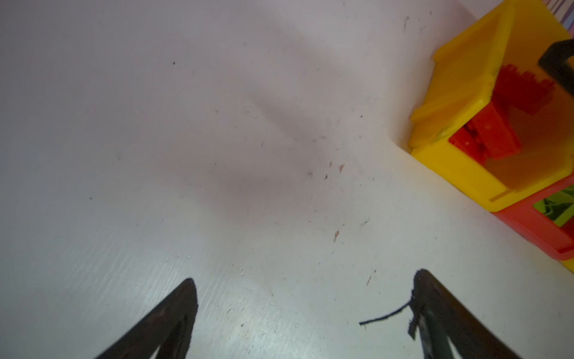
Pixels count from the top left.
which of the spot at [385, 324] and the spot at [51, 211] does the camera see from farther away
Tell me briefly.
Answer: That's the spot at [385, 324].
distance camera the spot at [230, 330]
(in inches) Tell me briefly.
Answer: Roughly 6.6 inches.
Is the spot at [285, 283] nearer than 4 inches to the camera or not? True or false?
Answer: False
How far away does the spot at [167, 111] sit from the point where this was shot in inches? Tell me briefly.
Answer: Approximately 6.8 inches.
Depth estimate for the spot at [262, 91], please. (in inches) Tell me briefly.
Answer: Roughly 7.7 inches from the viewpoint.
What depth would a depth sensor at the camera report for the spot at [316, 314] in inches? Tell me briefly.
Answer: Approximately 7.4 inches.
